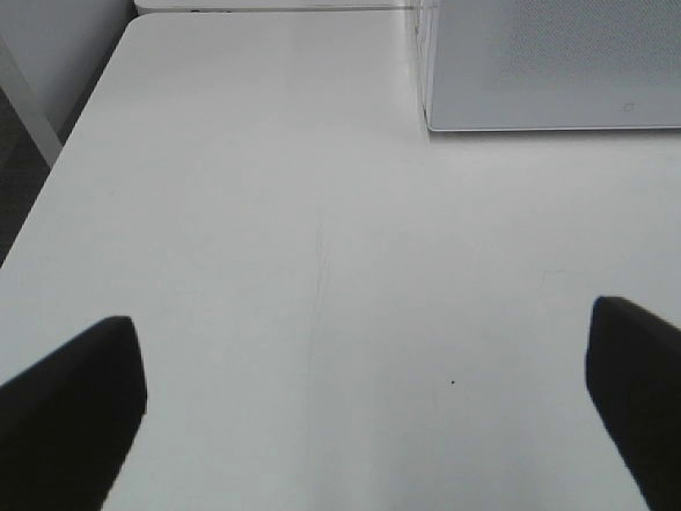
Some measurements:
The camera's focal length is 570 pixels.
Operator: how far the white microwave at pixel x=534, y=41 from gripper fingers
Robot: Approx. 407 mm.
